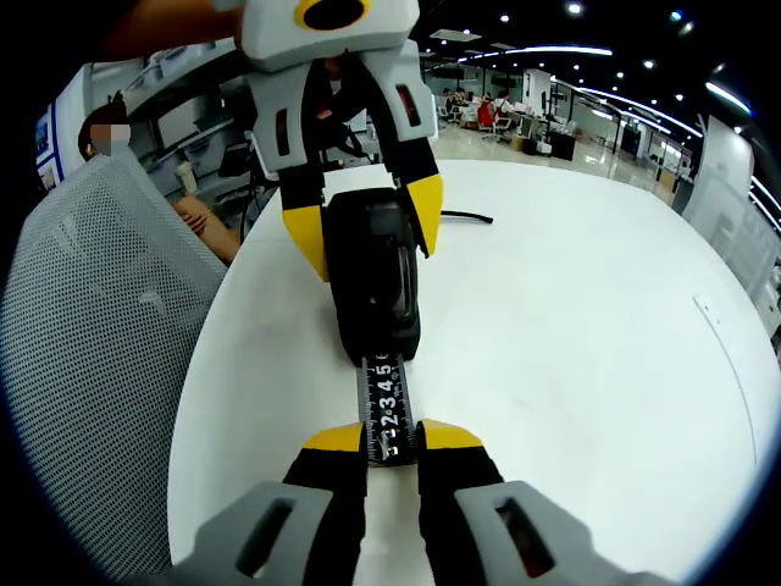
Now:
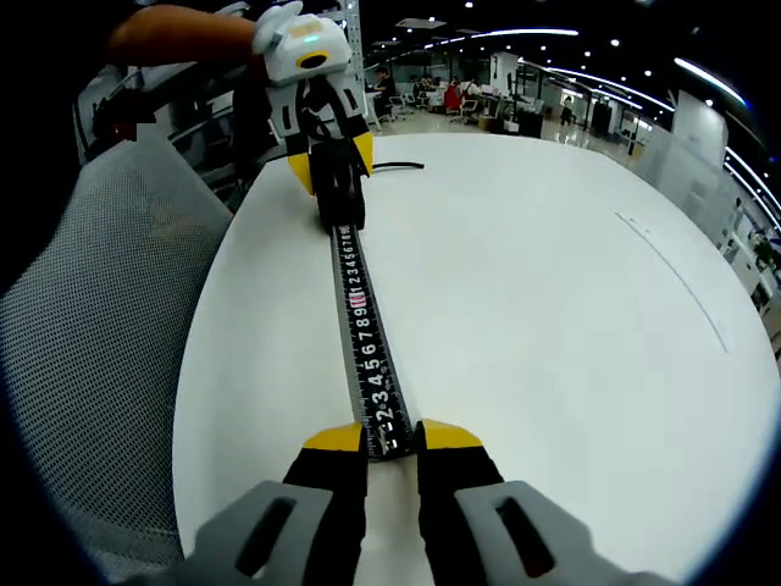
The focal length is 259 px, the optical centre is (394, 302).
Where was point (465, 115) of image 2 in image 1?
[498, 133]
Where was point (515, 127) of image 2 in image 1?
[548, 148]
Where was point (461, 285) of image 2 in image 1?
[556, 483]
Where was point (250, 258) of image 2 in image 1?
[236, 376]
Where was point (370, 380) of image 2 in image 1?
moved
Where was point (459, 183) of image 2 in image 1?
[541, 256]
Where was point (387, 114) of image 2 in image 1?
hidden
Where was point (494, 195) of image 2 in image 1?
[586, 283]
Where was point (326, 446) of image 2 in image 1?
on the gripper
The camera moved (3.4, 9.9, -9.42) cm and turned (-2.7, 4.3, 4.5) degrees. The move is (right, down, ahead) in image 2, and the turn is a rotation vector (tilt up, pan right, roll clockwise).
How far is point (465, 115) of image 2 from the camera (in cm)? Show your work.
In image 1: (498, 133)
Lens distortion: too large to triangulate
Estimated depth ~ 371.8 cm
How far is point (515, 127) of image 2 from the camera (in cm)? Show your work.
In image 1: (548, 148)
Lens distortion: too large to triangulate
Estimated depth ~ 319.8 cm
